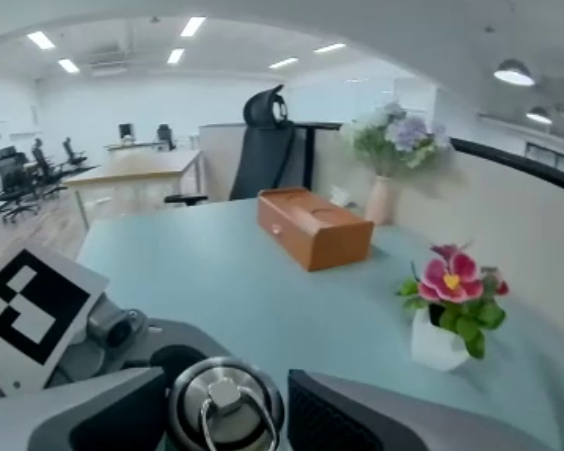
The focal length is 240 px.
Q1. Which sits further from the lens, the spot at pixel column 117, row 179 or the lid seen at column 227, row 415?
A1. the spot at pixel column 117, row 179

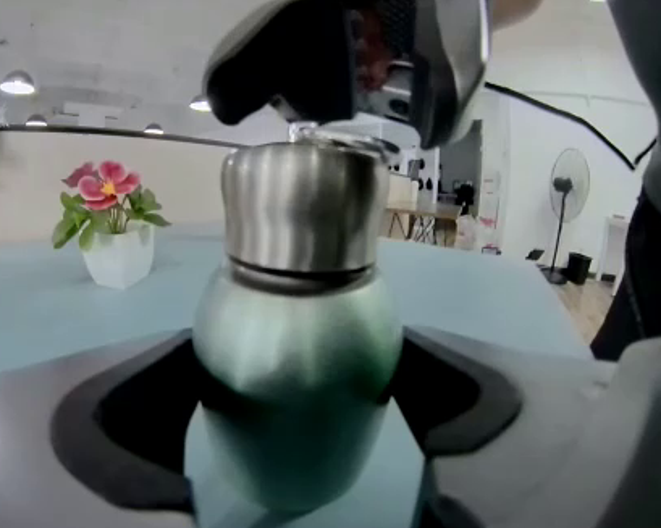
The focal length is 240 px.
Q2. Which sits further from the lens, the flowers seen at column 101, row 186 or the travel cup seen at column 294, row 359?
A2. the flowers

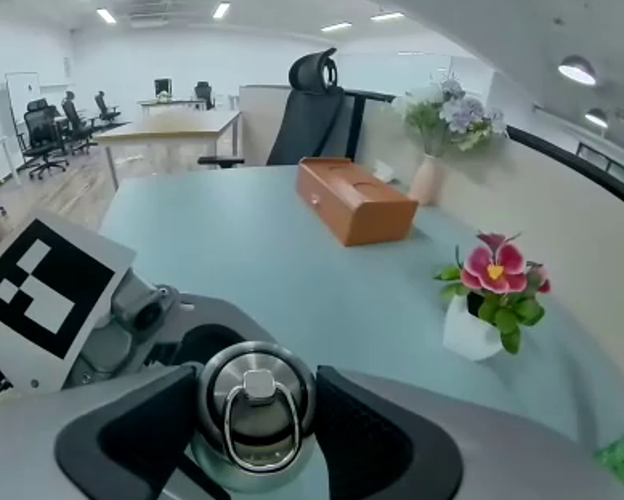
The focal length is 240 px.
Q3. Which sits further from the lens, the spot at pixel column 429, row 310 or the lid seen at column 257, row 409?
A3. the spot at pixel column 429, row 310

